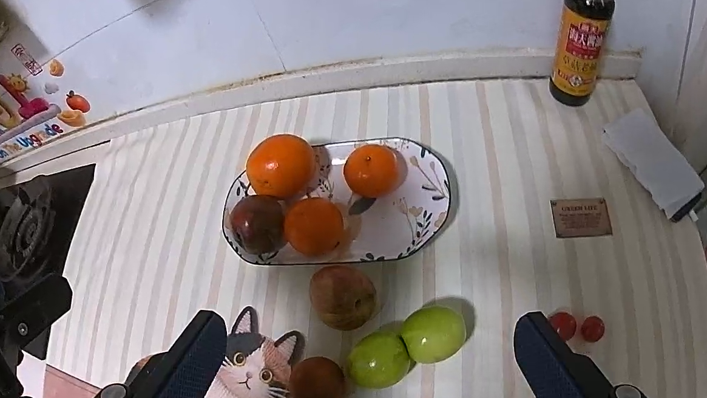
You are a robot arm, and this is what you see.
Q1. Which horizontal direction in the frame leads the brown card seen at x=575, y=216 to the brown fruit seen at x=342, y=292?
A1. left

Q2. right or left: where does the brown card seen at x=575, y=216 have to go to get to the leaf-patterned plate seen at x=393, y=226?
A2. left

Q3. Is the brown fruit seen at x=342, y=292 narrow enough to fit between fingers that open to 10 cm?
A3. yes

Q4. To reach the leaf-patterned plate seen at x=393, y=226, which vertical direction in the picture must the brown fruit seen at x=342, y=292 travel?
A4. up

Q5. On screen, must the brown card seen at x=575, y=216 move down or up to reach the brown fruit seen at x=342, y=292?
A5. down

